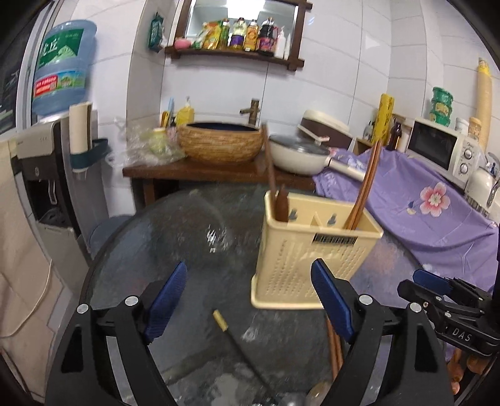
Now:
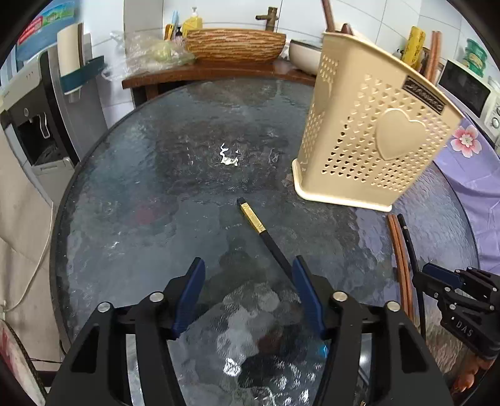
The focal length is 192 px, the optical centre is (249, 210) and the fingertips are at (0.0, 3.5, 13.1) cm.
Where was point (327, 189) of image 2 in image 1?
[272, 299]
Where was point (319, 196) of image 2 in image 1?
[268, 304]
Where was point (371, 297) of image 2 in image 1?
[310, 377]
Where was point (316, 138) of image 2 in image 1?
[259, 272]
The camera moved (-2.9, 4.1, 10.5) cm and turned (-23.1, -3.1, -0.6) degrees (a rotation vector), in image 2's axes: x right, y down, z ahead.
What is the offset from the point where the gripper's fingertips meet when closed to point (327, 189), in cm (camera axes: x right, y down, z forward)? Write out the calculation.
Match in image 1: (272, 299)
Lens distortion: small
With the camera's turn undone = (272, 299) rotated by (23.1, 3.1, 0.6) degrees = (280, 216)
Parallax in x = 280 - 327 = -47 px
Pixels from centre = 280 - 249 = 31 px
Depth = (focal length · move right - pixels from centre · move ahead) / parallax = (192 · (-2.9) - 31 · 10.5) / (-47) = (-556.8 - 325.5) / (-47) = -882.3 / (-47) = 18.8 cm
Right of the camera ≈ 8.1 cm
Down from the camera ≈ -2.2 cm
From the fingertips = (right, down, depth) - fingertips = (8.1, -2.2, 18.8) - (0.0, 3.5, 13.1) = (8.1, -5.7, 5.7) cm
Between the fingers? no
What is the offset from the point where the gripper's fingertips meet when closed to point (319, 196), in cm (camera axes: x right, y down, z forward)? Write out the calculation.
Match in image 1: (268, 304)
Lens distortion: small
With the camera's turn undone = (268, 304) rotated by (23.1, 3.1, 0.6) degrees = (276, 221)
Parallax in x = 276 - 319 = -43 px
Pixels from centre = 276 - 249 = 27 px
Depth = (focal length · move right - pixels from centre · move ahead) / parallax = (192 · (-2.9) - 27 · 10.5) / (-43) = (-556.8 - 283.5) / (-43) = -840.3 / (-43) = 19.5 cm
Right of the camera ≈ 7.5 cm
Down from the camera ≈ -1.4 cm
From the fingertips = (right, down, depth) - fingertips = (7.5, -1.4, 19.5) - (0.0, 3.5, 13.1) = (7.5, -4.9, 6.4) cm
Between the fingers? no
